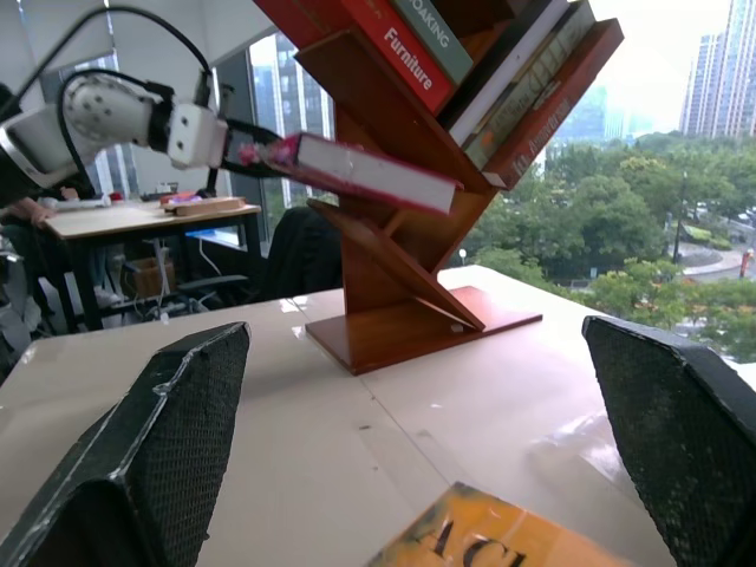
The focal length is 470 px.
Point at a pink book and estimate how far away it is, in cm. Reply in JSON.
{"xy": [337, 168], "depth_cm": 39.2}
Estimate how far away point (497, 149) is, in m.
0.536
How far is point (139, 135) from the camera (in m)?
0.415
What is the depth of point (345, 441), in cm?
38.9
